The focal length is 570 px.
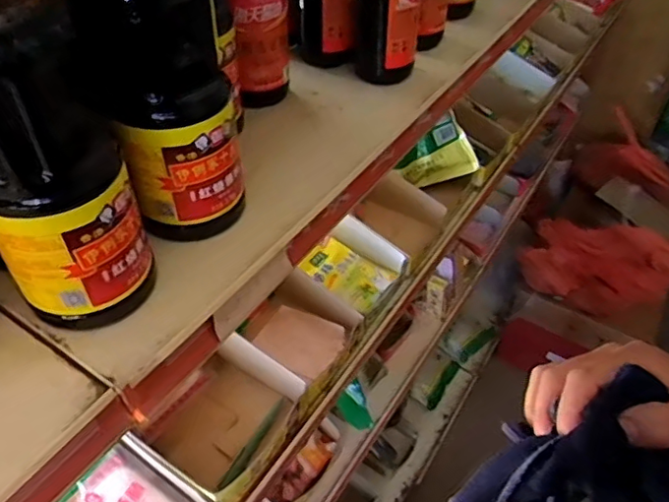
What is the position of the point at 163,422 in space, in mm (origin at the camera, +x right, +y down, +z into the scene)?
(-204, 205, 686)

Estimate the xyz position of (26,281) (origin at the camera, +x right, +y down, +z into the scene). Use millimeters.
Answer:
(-188, 18, 351)

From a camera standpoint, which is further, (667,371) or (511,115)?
(511,115)

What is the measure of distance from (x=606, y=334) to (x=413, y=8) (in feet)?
3.67

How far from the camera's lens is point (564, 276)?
142.3cm

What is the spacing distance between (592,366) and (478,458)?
1162 mm

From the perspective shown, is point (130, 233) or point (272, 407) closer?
point (130, 233)

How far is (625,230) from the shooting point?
4.533 feet

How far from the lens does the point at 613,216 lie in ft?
5.03

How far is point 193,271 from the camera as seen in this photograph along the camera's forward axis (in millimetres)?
426

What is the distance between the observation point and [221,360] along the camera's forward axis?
75.1 cm

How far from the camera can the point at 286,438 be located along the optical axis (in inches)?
25.81

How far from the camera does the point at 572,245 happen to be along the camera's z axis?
4.649ft

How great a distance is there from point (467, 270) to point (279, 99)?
0.78 metres

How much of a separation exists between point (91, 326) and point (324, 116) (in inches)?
11.92

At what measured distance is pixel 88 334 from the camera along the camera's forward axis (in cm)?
38.1

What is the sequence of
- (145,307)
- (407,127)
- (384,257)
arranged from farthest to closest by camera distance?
(384,257)
(407,127)
(145,307)

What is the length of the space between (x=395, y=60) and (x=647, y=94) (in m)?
1.39

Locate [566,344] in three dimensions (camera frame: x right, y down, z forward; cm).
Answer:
(62.9, 25.2, 153.8)

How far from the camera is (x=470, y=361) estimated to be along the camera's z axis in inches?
60.98

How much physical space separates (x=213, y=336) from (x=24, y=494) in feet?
0.47

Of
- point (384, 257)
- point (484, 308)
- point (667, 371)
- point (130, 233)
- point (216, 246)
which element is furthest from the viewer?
point (484, 308)

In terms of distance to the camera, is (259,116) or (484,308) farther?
(484,308)
